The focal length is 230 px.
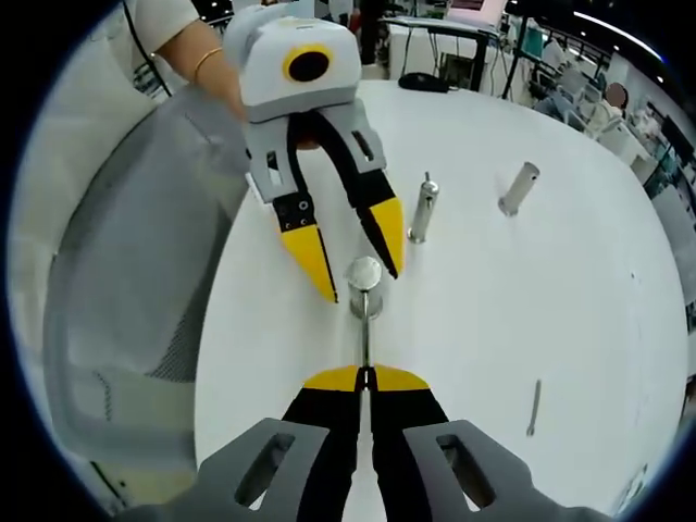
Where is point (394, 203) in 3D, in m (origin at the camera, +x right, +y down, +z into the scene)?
(0.021, -0.037, 0.136)

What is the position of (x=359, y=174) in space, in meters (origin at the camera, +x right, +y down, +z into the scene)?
(0.000, -0.055, 0.133)

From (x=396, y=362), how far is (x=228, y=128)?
33.4cm

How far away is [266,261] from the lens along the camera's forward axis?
0.660 ft

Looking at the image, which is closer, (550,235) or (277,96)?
(277,96)

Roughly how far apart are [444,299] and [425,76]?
464mm

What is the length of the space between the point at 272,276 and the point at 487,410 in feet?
0.703

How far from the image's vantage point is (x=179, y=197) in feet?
0.672

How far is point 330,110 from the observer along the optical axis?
132mm

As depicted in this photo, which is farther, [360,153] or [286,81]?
[360,153]

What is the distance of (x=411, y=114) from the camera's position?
312mm

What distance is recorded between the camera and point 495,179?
0.239 meters

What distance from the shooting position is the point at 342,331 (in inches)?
6.74

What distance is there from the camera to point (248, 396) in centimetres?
14.8

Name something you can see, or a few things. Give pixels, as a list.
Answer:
- cotter pin [365, 337]

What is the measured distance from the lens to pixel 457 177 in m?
0.241

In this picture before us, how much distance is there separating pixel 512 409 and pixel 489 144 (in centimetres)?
34.6

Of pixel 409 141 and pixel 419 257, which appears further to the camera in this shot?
pixel 409 141
